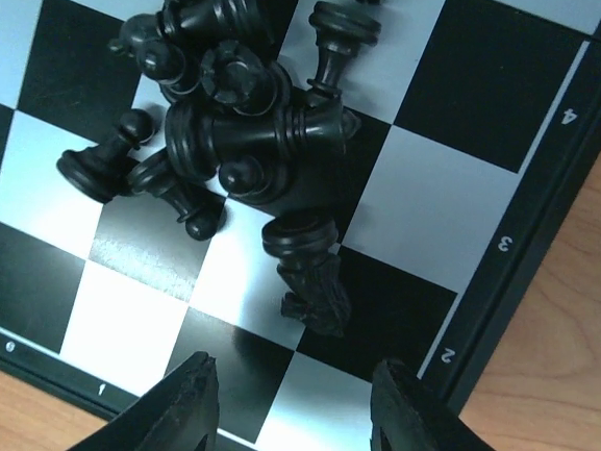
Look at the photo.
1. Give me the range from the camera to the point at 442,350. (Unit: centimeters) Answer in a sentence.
The estimated depth of the point at 442,350 from the camera is 10.4cm.
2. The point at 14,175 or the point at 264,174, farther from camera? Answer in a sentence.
Checking the point at 14,175 against the point at 264,174, the farther from the camera turns out to be the point at 14,175.
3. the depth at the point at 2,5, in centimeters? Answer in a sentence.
Relative to the camera, the point at 2,5 sits at a depth of 10.5cm.
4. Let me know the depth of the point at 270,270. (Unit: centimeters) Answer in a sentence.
The distance from the camera to the point at 270,270 comes out to 10.6cm.
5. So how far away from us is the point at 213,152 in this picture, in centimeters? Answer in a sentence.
The image puts the point at 213,152 at a depth of 8.9cm.
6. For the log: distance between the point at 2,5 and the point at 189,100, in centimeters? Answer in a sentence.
The distance from the point at 2,5 to the point at 189,100 is 6.4cm.
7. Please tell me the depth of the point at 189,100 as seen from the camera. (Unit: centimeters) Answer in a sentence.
The point at 189,100 sits 8.8cm from the camera.
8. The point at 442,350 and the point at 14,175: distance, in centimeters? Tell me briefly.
Straight-line distance, the point at 442,350 to the point at 14,175: 12.5cm.
